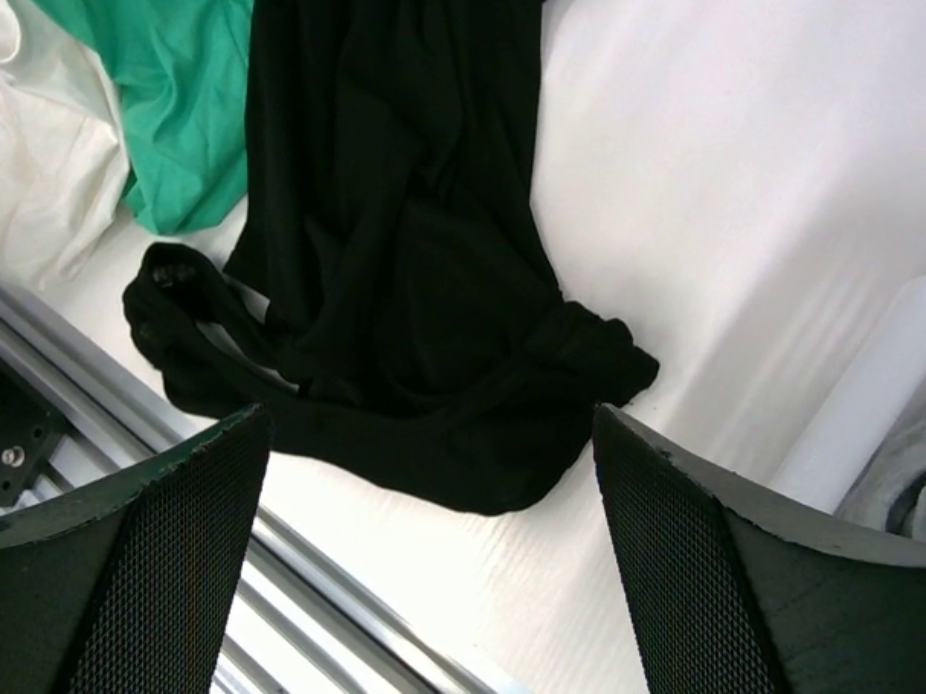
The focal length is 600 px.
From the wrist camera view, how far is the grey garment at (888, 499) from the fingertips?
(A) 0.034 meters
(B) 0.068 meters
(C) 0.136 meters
C
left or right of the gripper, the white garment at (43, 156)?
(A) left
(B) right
A
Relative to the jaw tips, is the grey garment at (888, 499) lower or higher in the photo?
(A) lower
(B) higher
A
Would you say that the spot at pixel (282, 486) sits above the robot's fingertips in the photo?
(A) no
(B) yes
A
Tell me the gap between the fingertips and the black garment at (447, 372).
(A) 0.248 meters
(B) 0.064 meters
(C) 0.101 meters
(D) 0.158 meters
D
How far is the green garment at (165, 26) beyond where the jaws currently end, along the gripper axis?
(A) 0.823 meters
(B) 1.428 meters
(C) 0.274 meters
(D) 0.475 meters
C
